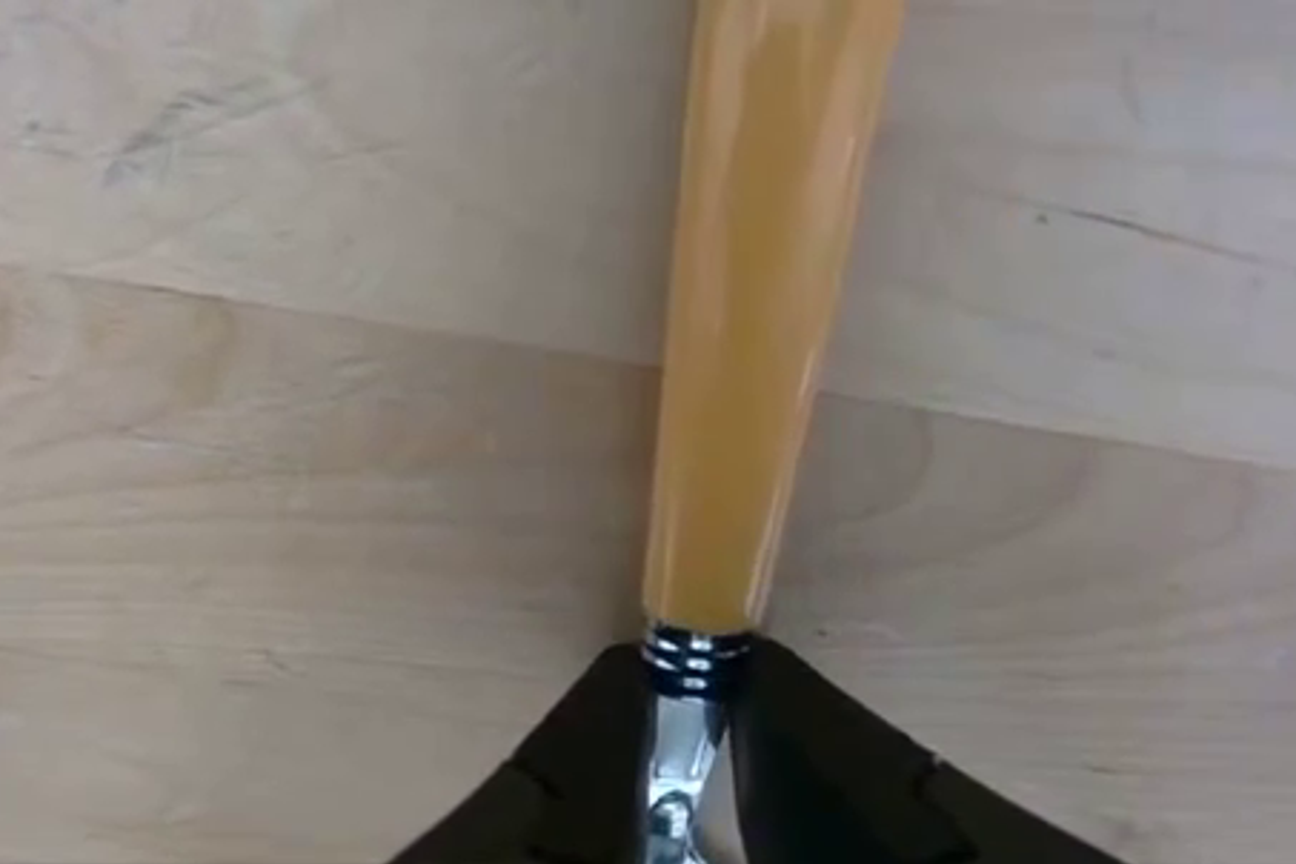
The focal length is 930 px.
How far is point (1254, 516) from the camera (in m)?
0.082
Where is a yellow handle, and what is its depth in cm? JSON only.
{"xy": [791, 55], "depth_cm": 6.6}
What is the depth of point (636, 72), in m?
0.068
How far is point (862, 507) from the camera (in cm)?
8.1
